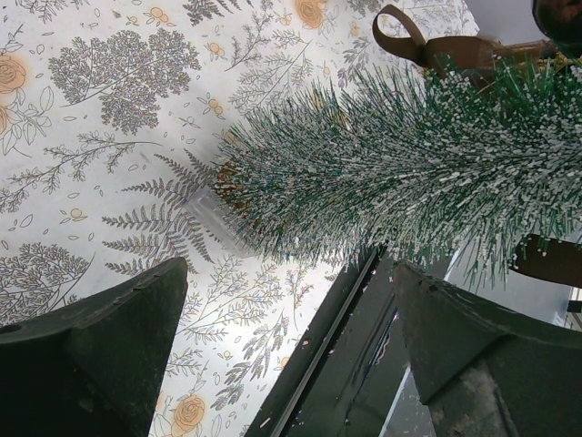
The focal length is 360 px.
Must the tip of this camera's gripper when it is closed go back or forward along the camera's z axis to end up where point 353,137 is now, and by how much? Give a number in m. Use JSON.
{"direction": "forward", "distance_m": 0.050}

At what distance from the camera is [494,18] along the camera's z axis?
0.705 meters

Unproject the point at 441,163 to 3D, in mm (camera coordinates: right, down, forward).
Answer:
(68, -26, 160)

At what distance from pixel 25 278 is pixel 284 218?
0.194 m

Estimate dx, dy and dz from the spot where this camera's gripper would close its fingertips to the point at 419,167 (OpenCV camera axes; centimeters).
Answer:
(6.3, -4.5, 1.9)

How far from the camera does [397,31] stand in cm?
53.6

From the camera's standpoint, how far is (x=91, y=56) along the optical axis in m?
0.298

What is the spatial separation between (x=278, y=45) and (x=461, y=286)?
17.09 inches

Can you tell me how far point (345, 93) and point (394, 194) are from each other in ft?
1.033

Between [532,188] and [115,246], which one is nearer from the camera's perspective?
[532,188]

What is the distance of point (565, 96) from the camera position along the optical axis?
0.133m

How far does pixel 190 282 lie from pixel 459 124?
0.256 meters

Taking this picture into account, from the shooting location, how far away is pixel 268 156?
250 mm

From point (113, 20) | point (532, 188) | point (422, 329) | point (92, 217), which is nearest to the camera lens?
point (422, 329)

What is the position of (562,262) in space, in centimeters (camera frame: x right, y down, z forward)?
(12.0, 1.8, 15.5)

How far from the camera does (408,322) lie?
13.0cm

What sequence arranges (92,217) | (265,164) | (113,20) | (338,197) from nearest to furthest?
(338,197) → (265,164) → (92,217) → (113,20)

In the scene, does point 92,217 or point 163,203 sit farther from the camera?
point 163,203

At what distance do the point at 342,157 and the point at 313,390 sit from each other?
28.2cm

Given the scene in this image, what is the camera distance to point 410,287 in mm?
128

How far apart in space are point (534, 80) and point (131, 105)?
29.8 centimetres

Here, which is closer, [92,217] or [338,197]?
[338,197]

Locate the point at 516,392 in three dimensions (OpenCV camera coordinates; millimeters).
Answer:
(43, 33, 68)

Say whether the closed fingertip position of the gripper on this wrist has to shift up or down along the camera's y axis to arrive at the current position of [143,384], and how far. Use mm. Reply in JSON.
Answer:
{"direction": "down", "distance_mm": 30}

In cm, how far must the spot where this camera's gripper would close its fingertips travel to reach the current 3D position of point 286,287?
23.4

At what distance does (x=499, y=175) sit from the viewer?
0.145 meters

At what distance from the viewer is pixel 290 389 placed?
0.371 meters
